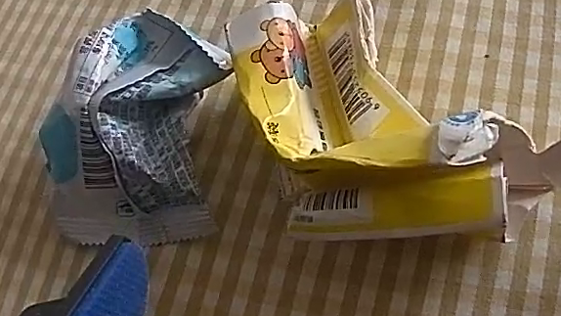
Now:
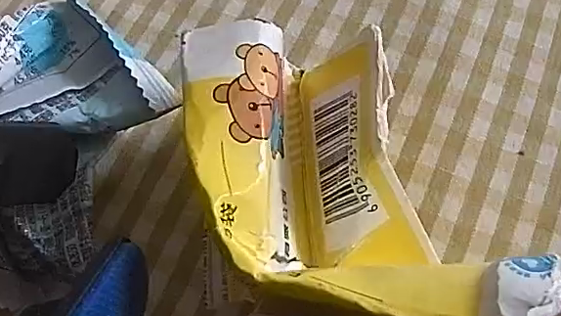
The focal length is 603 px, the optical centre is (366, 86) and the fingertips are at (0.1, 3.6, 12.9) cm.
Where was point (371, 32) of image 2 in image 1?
out of view
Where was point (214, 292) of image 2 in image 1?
[285, 188]
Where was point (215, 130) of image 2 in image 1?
[256, 80]
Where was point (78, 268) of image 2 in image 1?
[188, 186]
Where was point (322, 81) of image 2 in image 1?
[329, 31]
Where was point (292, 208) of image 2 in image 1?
[325, 120]
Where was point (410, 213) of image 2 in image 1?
[407, 106]
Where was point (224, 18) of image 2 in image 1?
[253, 9]
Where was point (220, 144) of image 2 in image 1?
[260, 87]
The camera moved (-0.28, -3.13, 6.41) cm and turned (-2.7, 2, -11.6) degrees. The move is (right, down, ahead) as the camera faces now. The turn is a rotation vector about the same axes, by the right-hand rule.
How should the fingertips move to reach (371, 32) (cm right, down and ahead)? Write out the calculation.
Same point in image 1: out of view, so can't triangulate
Estimated depth ≈ 13.3 cm
Right of the camera = (x - centre x) × depth / focal length = (371 - 366) × 13.3 / 603 = 0.1 cm
Down from the camera = (y - centre y) × depth / focal length = (32 - 86) × 13.3 / 603 = -1.2 cm
From the fingertips = (right, down, depth) - fingertips = (0.1, -1.2, 13.3) - (0.1, 3.6, 12.9) = (0.0, -4.8, 0.4) cm
Is that point where the fingertips would close? no
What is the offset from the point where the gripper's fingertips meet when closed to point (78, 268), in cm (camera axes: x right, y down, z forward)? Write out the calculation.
Same point in image 1: (188, 186)
Lens distortion: too large to triangulate
Estimated depth ≈ 12.4 cm
Right of the camera ≈ -6.7 cm
Down from the camera ≈ 4.2 cm
From the fingertips = (right, down, depth) - fingertips = (-6.7, 4.2, 12.4) - (0.1, 3.6, 12.9) = (-6.8, 0.6, -0.5) cm
Is that point where the fingertips would close? no
